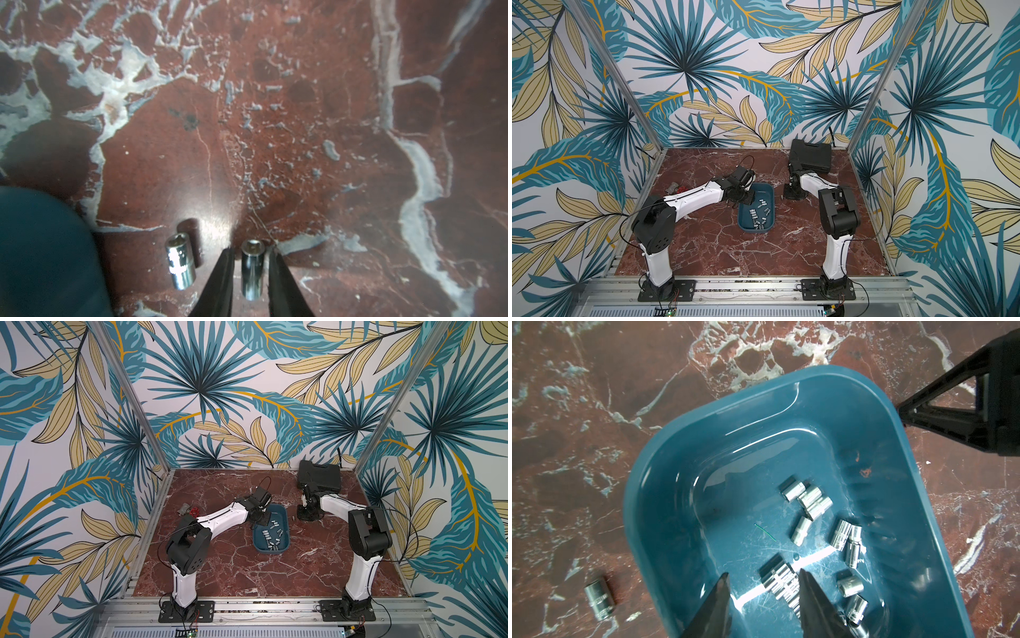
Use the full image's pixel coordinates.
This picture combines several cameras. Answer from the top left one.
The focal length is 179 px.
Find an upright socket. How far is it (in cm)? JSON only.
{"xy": [252, 271], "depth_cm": 8.8}
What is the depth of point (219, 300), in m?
0.062
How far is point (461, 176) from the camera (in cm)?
7.6
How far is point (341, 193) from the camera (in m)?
0.085
